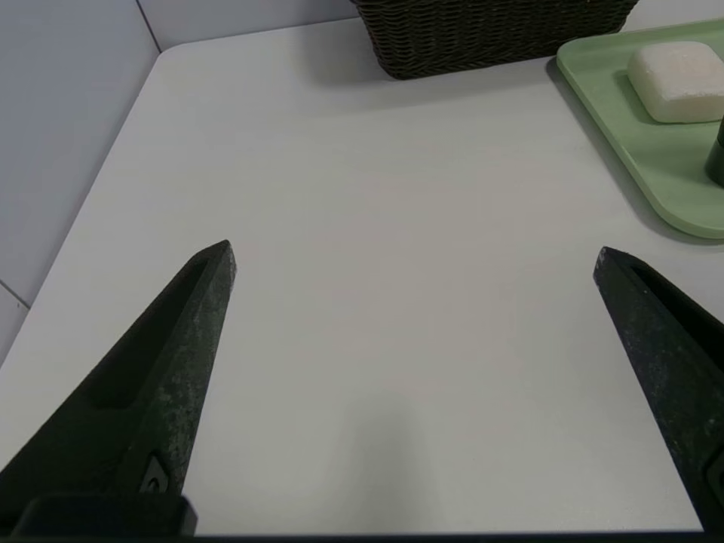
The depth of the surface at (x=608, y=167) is 35 cm.
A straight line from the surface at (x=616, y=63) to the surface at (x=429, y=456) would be 40 cm long.
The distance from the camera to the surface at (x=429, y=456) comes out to 23 cm.
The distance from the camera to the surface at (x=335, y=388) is 26 cm.
